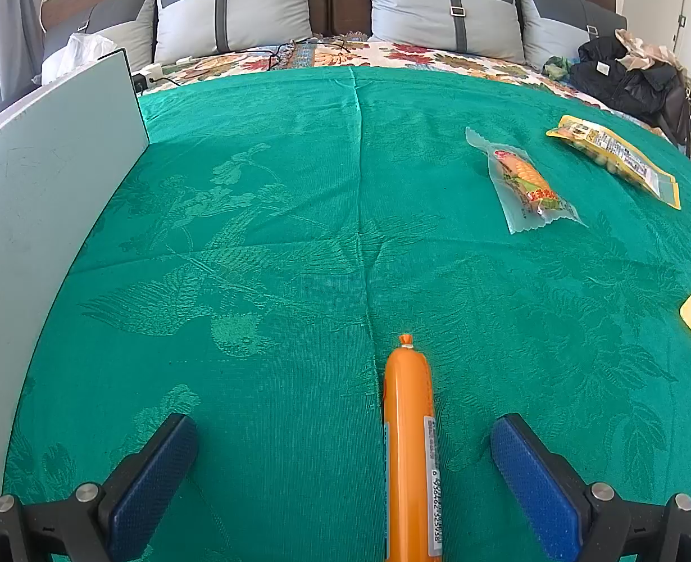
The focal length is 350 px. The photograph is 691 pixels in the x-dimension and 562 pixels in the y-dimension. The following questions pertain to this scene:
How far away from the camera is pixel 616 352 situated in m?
0.12

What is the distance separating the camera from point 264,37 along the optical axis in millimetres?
885

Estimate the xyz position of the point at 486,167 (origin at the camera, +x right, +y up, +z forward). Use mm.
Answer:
(100, 84, 226)

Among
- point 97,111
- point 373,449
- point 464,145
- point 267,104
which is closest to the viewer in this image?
point 373,449

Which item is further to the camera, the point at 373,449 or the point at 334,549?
the point at 373,449

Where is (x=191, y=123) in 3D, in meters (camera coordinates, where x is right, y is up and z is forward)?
(-0.146, 0.156, 0.288)

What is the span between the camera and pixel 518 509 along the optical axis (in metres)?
0.09

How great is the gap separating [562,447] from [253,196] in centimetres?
19.8

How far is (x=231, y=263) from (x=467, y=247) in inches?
4.54

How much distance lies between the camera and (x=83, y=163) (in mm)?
172

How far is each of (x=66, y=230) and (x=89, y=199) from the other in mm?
33

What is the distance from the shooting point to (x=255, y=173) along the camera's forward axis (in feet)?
0.70

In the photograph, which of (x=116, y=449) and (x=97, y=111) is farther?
(x=97, y=111)

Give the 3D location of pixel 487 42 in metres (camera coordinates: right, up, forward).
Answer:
(0.479, 0.827, 0.906)

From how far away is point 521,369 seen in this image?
121 mm

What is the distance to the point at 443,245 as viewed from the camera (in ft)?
0.55

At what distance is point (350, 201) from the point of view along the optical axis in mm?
191

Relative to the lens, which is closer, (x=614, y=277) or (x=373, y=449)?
(x=373, y=449)

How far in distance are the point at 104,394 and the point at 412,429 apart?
4.75 inches

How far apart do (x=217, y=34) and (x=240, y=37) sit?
0.267ft

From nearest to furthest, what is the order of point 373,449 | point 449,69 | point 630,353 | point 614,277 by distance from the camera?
1. point 373,449
2. point 630,353
3. point 614,277
4. point 449,69

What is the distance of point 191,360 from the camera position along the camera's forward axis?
124 mm

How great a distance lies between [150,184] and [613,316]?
0.989 ft
